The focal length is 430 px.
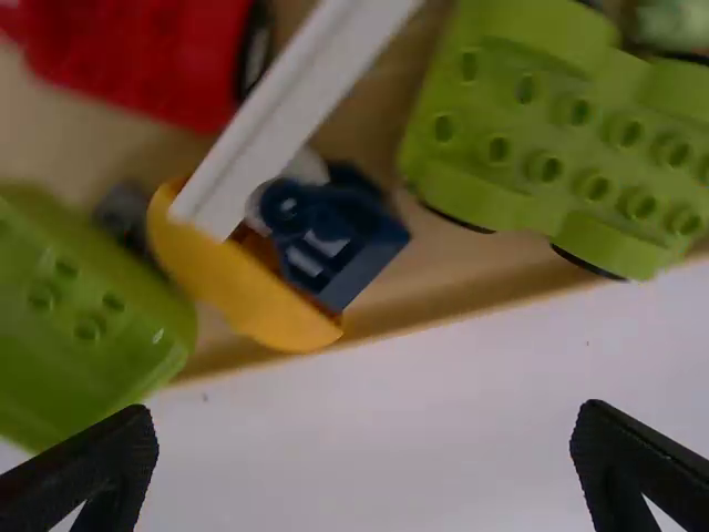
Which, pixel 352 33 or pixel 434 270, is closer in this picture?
pixel 352 33

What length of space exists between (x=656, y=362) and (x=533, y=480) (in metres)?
0.079

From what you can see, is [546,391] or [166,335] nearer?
[166,335]

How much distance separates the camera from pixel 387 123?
13.6 centimetres

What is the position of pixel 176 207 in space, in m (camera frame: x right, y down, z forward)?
(-0.045, -0.015, 0.104)

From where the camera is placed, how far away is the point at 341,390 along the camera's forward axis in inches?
7.17

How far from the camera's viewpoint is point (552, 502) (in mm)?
213

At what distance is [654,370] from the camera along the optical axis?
18.2 centimetres

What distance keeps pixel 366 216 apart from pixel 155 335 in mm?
65

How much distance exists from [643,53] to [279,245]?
11.0cm

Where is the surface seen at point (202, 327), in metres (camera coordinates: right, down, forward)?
(-0.061, 0.022, 0.164)

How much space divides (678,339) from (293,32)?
0.610ft

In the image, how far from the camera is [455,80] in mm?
109

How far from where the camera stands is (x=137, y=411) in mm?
89

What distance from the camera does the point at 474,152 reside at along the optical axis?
115mm

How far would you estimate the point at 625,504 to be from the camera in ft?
0.262

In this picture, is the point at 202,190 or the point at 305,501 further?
the point at 305,501
